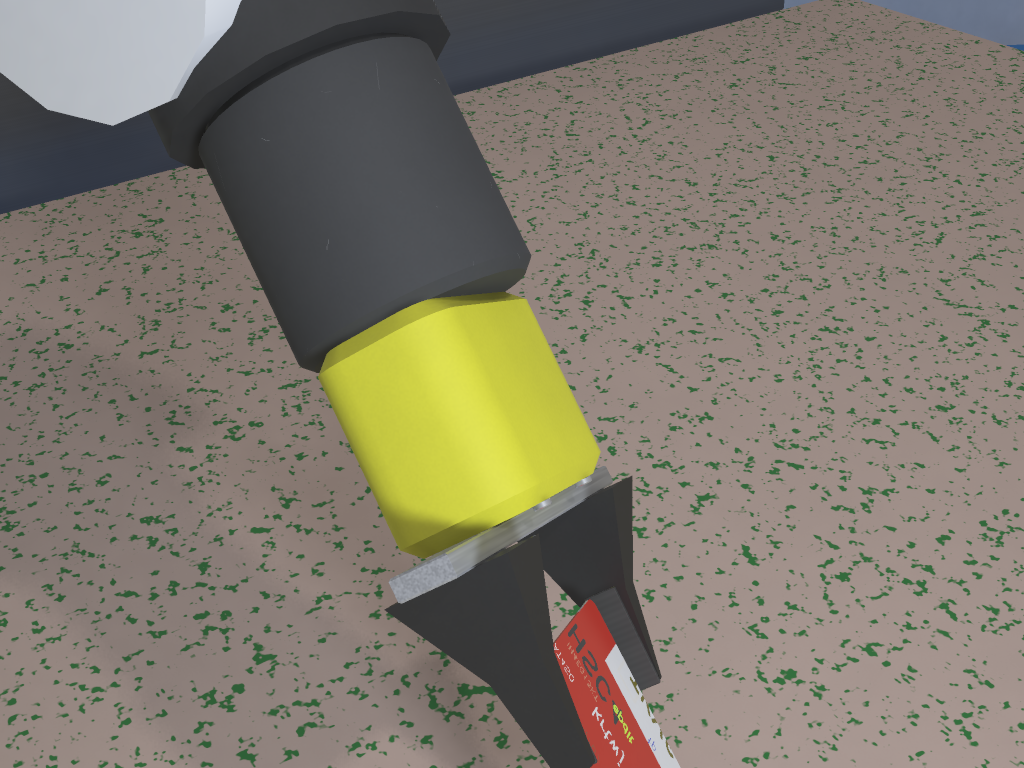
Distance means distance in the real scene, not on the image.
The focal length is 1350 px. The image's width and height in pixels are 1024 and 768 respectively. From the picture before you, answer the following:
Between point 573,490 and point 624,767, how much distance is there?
76mm

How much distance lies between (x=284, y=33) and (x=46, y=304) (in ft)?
1.60

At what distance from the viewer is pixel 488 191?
342mm

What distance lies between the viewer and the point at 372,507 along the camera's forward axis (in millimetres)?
600

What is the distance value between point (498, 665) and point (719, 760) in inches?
7.64

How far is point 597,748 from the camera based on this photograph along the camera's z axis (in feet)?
1.09

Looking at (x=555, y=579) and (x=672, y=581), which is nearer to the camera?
(x=555, y=579)

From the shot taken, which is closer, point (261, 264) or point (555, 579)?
point (261, 264)

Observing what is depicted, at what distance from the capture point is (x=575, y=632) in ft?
1.15

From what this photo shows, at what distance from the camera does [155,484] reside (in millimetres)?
616

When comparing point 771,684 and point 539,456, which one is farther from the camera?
point 771,684

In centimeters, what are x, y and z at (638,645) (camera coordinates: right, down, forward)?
(3.5, 7.3, 37.5)

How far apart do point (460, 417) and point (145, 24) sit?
12.1 centimetres

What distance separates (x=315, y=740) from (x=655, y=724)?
16.4cm

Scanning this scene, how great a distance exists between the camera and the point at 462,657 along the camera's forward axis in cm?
31.2

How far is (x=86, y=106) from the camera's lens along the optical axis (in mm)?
347

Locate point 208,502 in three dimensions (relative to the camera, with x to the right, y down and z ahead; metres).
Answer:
(-0.136, 0.053, 0.604)

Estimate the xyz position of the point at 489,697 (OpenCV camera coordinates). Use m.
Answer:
(-0.008, 0.117, 0.503)

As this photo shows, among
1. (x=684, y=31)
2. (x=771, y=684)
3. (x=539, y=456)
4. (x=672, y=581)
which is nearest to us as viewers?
(x=539, y=456)

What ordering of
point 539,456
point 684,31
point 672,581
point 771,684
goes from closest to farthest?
point 539,456 < point 771,684 < point 672,581 < point 684,31

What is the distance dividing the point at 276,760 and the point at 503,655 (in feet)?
0.66

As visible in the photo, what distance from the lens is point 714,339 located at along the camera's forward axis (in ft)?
2.37

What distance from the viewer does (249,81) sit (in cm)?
33.0
